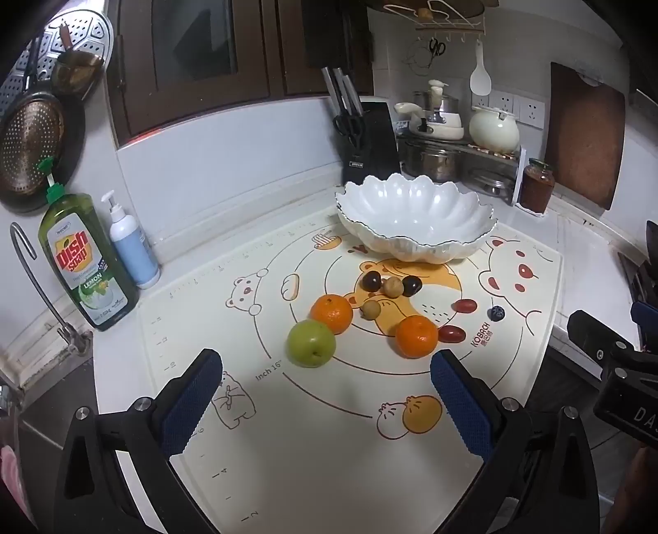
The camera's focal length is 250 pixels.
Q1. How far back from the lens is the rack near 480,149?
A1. 52.6 centimetres from the camera.

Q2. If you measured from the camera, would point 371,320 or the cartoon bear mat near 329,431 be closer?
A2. The cartoon bear mat near 329,431 is in front.

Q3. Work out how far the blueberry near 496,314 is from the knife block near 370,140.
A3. Best guess: 46.7 centimetres.

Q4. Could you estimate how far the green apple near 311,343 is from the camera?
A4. Estimated at 23.2 centimetres.

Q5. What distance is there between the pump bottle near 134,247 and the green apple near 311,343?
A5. They're about 34.1 centimetres apart.

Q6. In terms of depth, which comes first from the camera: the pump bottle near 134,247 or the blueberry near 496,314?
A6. The blueberry, I think.

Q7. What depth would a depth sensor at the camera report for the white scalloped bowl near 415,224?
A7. Its depth is about 45.7 centimetres.

